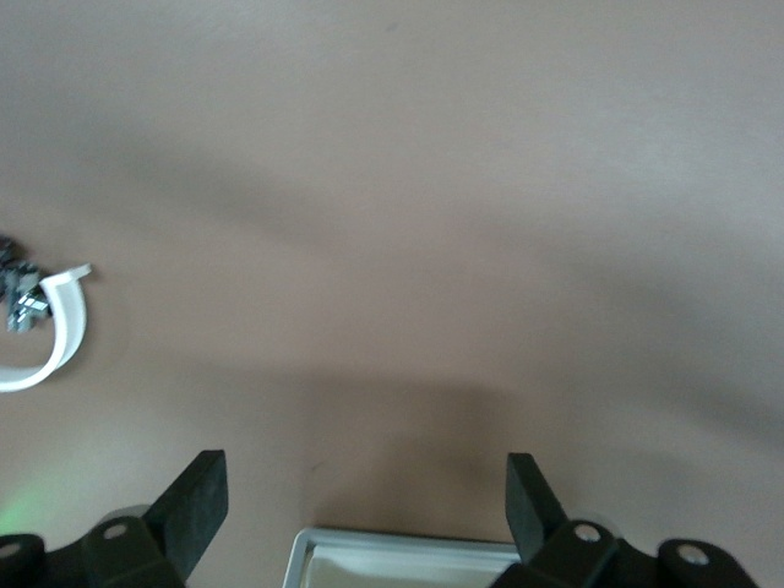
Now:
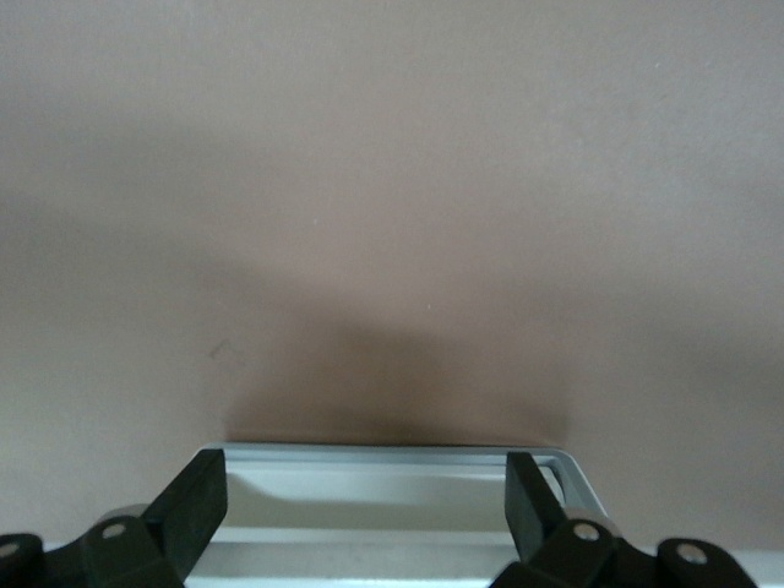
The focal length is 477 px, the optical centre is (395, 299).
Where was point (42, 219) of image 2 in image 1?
[199, 372]
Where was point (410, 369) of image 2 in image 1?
[463, 489]
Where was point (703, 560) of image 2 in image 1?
on the gripper
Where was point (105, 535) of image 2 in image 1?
on the gripper
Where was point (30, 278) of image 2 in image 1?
[183, 409]
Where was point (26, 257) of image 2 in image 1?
[183, 395]
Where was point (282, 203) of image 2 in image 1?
[384, 378]
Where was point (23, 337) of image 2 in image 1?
[172, 446]
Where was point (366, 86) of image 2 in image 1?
[458, 310]
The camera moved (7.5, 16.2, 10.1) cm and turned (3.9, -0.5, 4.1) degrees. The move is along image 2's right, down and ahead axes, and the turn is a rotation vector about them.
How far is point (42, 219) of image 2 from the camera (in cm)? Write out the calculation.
Match in image 1: (199, 372)
Lens distortion: small
Without the rotation = (199, 372) rotated by (-3.9, 0.5, -4.1) degrees = (208, 419)
Parallax in y = 419 - 219 = 200 px
Pixels from centre = 419 - 299 = 120 px
Depth = (focal length * move down - pixels from centre * move ahead) / parallax = (477 * 16.2 - 120 * 10.1) / 200 = (7727.4 - 1212) / 200 = 6515.4 / 200 = 32.6 cm
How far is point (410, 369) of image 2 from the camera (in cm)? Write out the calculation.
Match in image 1: (463, 489)
Lens distortion: small
Without the rotation = (463, 489) rotated by (-3.9, 0.5, -4.1) degrees = (484, 522)
Parallax in y = 522 - 369 = 153 px
Pixels from centre = 522 - 299 = 223 px
Depth = (focal length * move down - pixels from centre * move ahead) / parallax = (477 * 16.2 - 223 * 10.1) / 153 = (7727.4 - 2252.3) / 153 = 5475.1 / 153 = 35.8 cm
